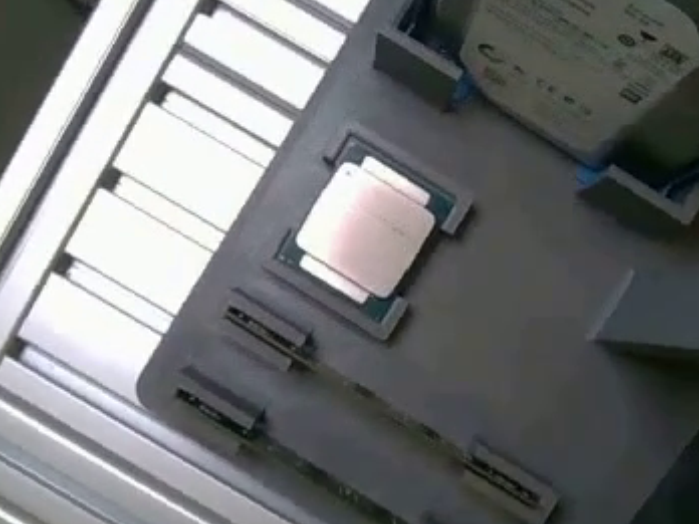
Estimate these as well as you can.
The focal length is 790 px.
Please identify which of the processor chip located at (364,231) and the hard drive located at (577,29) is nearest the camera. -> the hard drive
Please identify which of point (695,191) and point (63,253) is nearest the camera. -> point (695,191)
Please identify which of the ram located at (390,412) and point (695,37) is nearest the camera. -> point (695,37)
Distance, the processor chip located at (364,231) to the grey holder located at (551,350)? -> approx. 8.7 centimetres
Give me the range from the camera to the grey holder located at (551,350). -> approx. 30.9 centimetres
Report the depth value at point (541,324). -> approx. 31.0 centimetres
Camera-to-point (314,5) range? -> approx. 33.0 centimetres
